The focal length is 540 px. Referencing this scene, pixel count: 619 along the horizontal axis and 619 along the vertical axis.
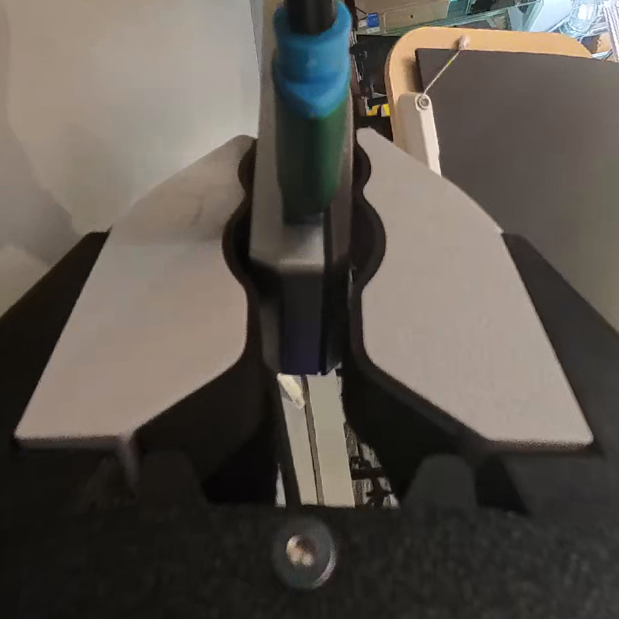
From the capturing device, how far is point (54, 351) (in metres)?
0.08

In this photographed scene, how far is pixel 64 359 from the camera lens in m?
0.07

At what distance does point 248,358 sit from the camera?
75 mm

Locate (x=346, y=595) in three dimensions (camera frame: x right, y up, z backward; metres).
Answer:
(0.003, -0.023, -0.054)

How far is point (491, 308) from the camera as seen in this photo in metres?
0.08

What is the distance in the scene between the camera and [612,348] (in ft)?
0.25

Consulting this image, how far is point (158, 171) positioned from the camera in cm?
23.5

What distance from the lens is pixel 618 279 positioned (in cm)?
48.8

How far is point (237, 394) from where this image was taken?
0.247 ft

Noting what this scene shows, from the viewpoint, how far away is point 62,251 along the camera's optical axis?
0.17 meters
